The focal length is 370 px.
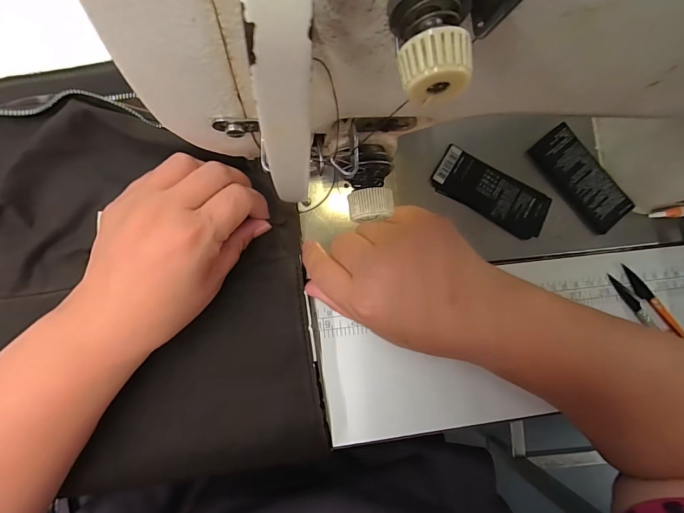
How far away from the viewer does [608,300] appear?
0.965ft

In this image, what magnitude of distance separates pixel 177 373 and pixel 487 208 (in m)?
0.26

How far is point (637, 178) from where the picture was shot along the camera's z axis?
0.28 metres

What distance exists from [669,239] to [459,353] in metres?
0.23

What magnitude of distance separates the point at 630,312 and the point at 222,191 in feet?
1.05

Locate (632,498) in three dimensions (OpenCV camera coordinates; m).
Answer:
(0.197, 0.165, 0.248)

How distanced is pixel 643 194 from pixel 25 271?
0.46 metres

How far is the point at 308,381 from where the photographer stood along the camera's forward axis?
0.834ft

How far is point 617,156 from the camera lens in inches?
11.48

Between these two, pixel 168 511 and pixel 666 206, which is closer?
pixel 666 206

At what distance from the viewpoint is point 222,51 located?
0.309ft

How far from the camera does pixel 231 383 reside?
257 mm

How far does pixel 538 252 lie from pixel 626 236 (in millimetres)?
80

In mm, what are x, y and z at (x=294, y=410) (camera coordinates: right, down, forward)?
(-33, 106, 253)

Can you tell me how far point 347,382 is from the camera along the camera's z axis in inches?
10.68

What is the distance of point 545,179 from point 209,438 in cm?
32.2

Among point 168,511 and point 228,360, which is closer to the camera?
point 228,360

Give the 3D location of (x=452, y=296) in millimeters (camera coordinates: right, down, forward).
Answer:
(64, 23, 210)

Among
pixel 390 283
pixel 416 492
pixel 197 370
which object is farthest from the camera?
pixel 416 492

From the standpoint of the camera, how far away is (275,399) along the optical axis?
255 millimetres

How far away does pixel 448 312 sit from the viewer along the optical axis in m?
0.21

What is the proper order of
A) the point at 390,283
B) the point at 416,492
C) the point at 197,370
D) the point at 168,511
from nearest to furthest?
the point at 390,283 < the point at 197,370 < the point at 416,492 < the point at 168,511

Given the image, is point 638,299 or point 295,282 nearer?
point 295,282
